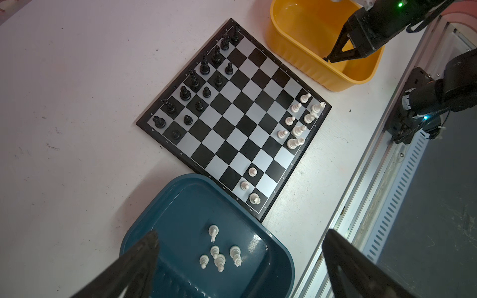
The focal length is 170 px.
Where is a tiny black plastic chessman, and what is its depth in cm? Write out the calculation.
Location: (204, 68)
Edges: (204, 52), (204, 74)
Size in the image = 74 - 52 = 22 px
True size ≈ 4.2 cm
Depth = focal length × true size / size in the image = 170 × 4.2 / 22 = 32.5 cm
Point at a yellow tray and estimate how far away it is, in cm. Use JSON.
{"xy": [307, 23], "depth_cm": 40.1}
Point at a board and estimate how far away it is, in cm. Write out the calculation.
Location: (231, 141)
Edges: (182, 70), (297, 163)
Size in the image = √((297 - 182)² + (163 - 70)²) = 148 px
True size ≈ 28.3 cm
Depth = focal length × true size / size in the image = 170 × 28.3 / 148 = 32.5 cm
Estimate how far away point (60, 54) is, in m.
0.307
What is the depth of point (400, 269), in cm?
35.9
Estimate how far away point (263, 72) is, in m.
0.351
